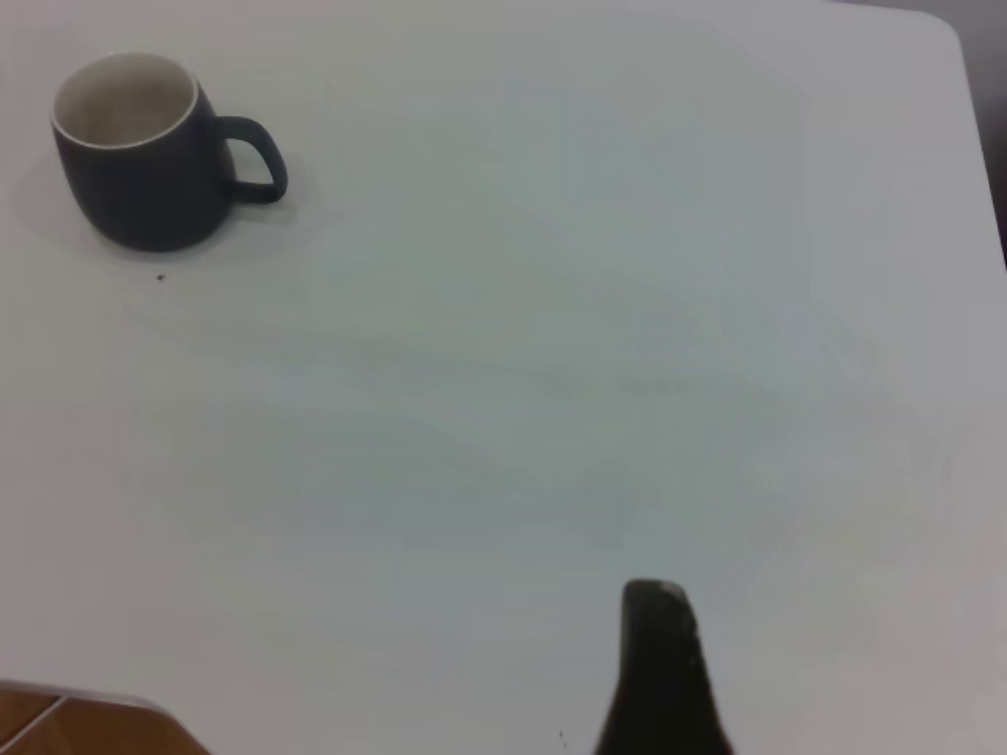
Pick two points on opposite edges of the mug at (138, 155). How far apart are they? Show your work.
Actual size ~ 9.3 cm
Edge pixels: (72, 190), (215, 115)
Size in the image = sqrt((215 - 72)**2 + (190 - 115)**2) = 161 px
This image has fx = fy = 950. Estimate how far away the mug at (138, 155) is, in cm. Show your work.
Depth = focal length * actual size / size in the image = 950 * 9.3 / 161 = 54.9 cm
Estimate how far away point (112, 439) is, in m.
0.52
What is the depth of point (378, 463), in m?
0.52
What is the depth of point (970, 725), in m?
0.45
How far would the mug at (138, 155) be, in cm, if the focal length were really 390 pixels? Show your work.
Depth = focal length * actual size / size in the image = 390 * 9.3 / 161 = 22.5 cm
